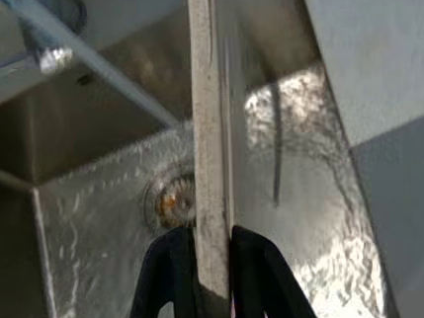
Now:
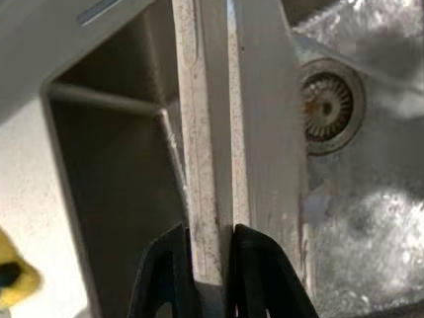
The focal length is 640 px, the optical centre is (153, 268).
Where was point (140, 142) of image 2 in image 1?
[9, 216]
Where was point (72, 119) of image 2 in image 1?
out of view
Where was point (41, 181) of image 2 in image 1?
out of view
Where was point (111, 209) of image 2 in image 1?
out of view
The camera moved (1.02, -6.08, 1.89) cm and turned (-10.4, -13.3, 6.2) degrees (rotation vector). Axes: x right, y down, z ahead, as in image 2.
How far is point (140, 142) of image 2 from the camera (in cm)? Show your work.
Match in image 1: (9, 216)
Lens distortion: small
Without the rotation = (9, 216) rotated by (10.4, 13.3, -6.2) degrees = (147, 107)
Disparity in y = 107 - 142 = -35 px
Pixels from centre = 107 - 268 = -161 px
Depth = (focal length * move down - pixels from centre * move ahead) / disparity = (640 * (-6.08) - (-161) * 1.89) / (-35) = (-3891.2 - (-304.29)) / (-35) = -3586.91 / (-35) = 102.5 cm
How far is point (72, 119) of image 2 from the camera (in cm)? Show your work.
Match in image 1: out of view, so can't triangulate
Estimated depth ~ 91.7 cm
